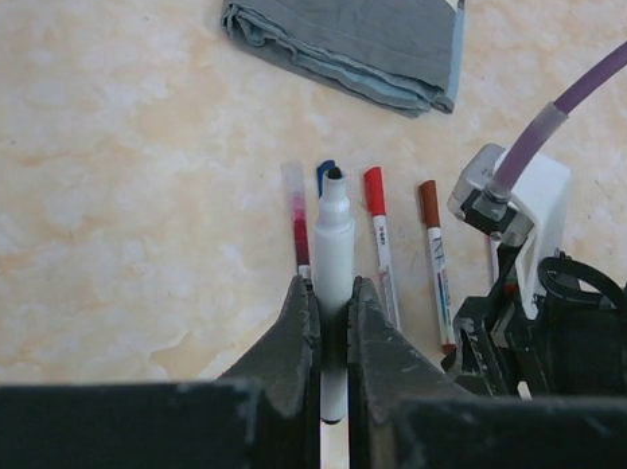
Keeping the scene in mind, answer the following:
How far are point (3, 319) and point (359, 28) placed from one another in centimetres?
33.7

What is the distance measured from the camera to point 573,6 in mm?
578

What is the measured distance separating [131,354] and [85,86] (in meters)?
0.20

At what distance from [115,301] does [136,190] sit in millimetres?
79

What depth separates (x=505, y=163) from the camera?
0.22 m

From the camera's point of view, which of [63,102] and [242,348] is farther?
[63,102]

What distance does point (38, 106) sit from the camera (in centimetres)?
37.2

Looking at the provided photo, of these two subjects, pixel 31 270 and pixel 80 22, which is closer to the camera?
pixel 31 270

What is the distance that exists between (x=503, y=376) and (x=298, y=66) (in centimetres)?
30.2

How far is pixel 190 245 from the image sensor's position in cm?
36.9

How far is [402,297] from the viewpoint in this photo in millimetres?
398

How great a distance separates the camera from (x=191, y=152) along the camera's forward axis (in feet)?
1.29

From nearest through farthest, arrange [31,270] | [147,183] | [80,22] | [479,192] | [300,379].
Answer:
1. [300,379]
2. [479,192]
3. [31,270]
4. [147,183]
5. [80,22]

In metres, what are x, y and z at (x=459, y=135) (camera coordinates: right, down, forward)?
(0.132, -0.090, 0.467)

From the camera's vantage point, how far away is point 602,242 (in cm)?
47.1

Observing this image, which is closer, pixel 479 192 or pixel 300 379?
pixel 300 379

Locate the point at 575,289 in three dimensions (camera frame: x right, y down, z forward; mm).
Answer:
(132, 28, 258)

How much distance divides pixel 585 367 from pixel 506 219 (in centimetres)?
7.8

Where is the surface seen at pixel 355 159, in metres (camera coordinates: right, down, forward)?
(0.035, -0.062, 0.428)

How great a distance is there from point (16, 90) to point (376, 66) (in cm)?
27.0

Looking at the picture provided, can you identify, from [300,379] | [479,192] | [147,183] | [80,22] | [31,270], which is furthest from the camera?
[80,22]

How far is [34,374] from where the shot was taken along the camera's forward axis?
31.8 centimetres

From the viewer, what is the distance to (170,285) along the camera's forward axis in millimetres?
356
